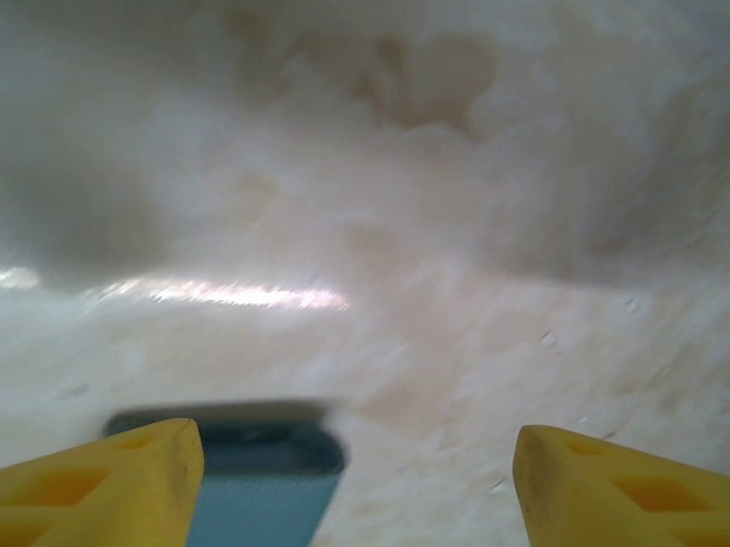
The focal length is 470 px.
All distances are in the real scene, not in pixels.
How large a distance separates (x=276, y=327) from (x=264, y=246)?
0.028 m

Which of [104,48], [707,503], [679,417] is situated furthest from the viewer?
[679,417]

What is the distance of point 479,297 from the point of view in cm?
17.5

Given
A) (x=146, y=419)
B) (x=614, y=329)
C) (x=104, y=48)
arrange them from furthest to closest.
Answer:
(x=614, y=329)
(x=146, y=419)
(x=104, y=48)

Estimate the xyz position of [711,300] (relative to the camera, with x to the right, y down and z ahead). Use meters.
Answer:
(0.189, 0.015, 0.257)

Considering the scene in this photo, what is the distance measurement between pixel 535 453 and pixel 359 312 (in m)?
0.078

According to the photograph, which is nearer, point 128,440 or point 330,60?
point 128,440

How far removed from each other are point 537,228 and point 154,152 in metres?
0.129

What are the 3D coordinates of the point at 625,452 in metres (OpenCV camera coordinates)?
(0.044, 0.030, 0.079)

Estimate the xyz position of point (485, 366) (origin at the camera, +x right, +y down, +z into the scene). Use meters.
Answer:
(0.050, 0.039, 0.197)

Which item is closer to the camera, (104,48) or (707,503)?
(707,503)

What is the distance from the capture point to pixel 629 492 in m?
0.073

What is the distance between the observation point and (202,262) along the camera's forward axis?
0.122 metres

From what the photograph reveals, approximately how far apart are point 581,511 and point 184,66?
0.365ft

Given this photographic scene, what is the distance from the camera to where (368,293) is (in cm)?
15.1

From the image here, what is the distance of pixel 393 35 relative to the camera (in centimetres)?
11.6

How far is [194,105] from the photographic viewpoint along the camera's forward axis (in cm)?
10.4

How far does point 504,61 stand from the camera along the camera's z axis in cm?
13.3

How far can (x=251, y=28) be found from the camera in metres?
0.102

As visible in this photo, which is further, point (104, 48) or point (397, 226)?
point (397, 226)

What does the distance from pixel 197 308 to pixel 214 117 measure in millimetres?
51

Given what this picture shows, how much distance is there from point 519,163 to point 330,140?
66 mm

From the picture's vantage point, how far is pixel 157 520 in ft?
0.248
